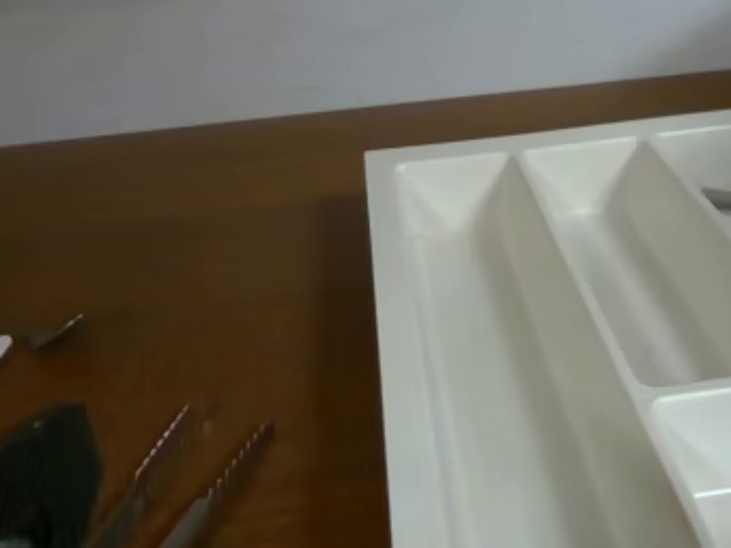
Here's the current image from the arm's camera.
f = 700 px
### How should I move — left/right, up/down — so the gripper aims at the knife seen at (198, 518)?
Left 0.093 m / down 0.167 m.

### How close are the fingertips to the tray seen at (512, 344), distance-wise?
Approximately 0.265 m.

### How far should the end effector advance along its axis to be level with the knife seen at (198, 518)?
Approximately 0.119 m.

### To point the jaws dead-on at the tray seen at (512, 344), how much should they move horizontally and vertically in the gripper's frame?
Right 0.041 m / down 0.154 m.

